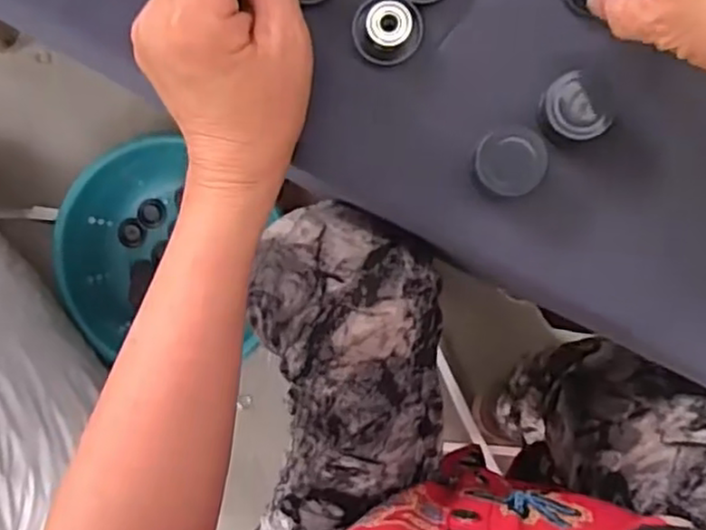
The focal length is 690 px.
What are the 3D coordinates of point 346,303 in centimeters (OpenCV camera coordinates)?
(-0.5, 2.1, 36.8)

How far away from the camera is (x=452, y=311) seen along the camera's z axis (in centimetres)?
80.9

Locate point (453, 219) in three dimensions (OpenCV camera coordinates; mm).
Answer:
(50, -23, 367)

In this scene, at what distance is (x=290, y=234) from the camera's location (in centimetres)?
39.6

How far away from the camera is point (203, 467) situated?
0.33m

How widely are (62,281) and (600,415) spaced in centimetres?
57.5

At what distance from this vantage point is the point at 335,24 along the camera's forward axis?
352 mm

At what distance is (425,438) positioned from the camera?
42.9 centimetres

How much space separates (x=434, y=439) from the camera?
44.1 centimetres

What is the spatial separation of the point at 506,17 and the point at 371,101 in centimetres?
7.7

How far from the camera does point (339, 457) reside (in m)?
0.40

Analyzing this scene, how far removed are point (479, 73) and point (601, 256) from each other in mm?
111

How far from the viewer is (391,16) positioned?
13.53 inches

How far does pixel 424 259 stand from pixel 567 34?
0.437 ft

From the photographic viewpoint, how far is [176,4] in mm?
280

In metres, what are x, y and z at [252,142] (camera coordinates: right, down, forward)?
(-0.046, -0.053, 0.304)

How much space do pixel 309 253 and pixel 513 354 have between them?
0.47 m

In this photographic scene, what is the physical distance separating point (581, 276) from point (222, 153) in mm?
191
